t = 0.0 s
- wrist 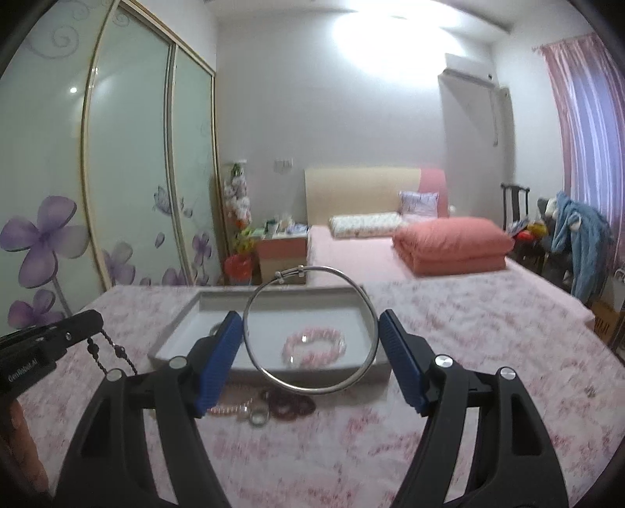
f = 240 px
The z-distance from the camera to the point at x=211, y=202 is 2.08 meters.
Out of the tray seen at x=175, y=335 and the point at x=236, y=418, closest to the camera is the point at x=236, y=418.
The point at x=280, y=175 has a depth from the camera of 2.24 meters.
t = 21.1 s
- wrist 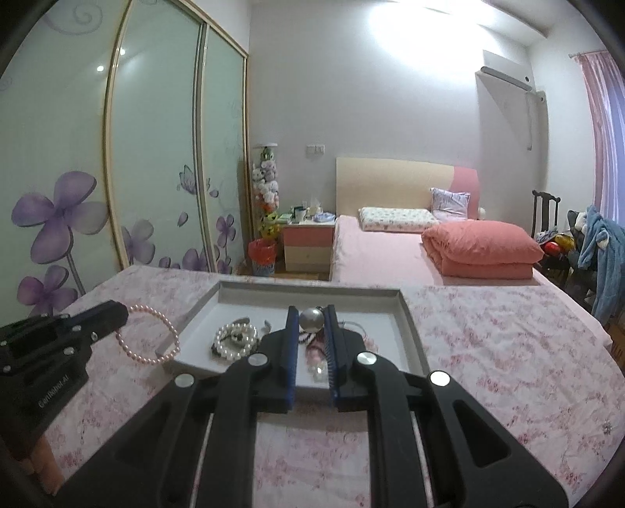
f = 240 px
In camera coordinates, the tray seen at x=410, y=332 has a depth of 0.30 meters.
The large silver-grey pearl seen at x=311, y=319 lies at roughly 0.12 meters from the camera.
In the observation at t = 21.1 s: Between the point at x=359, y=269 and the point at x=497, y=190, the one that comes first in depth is the point at x=359, y=269.
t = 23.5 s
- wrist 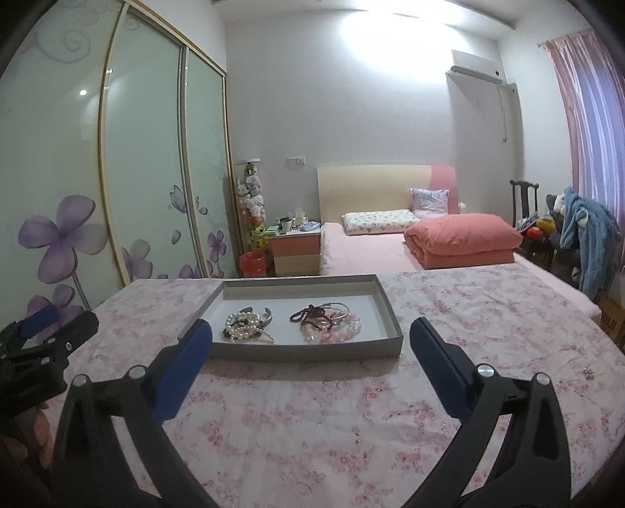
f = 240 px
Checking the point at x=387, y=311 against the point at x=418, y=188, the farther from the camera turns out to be the point at x=418, y=188.
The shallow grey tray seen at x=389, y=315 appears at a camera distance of 0.36 meters.
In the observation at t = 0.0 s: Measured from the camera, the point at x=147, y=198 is 1.17 meters away.
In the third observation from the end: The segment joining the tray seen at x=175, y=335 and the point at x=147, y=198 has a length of 1.23 meters.
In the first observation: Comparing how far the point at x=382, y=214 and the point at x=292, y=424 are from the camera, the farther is the point at x=382, y=214.
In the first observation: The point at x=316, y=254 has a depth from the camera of 1.61 meters.
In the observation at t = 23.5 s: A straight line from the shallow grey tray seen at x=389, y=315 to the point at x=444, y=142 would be 2.50 meters long.
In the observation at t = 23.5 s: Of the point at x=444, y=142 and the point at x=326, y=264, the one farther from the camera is the point at x=444, y=142.
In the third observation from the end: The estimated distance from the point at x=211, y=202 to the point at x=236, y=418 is 2.17 meters.
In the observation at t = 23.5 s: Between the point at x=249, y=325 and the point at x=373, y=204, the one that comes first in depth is the point at x=249, y=325.
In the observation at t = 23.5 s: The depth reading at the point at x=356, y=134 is 2.13 meters.
